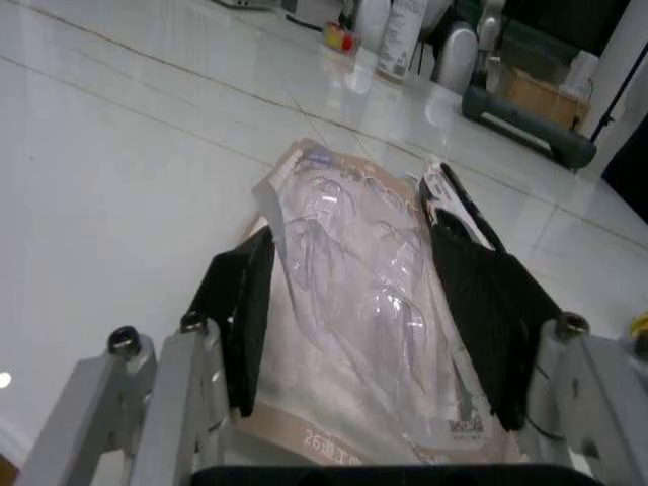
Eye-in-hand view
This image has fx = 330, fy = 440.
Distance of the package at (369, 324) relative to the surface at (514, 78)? My estimate is 191.5 centimeters.
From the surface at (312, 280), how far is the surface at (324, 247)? My estimate is 1.7 centimeters.
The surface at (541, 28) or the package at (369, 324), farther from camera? It's the surface at (541, 28).
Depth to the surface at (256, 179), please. It's about 19.5 centimeters away.
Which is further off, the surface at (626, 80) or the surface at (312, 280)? It's the surface at (626, 80).
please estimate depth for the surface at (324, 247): That's 15.3 centimeters.
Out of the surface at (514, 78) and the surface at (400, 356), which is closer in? The surface at (400, 356) is nearer the lens.
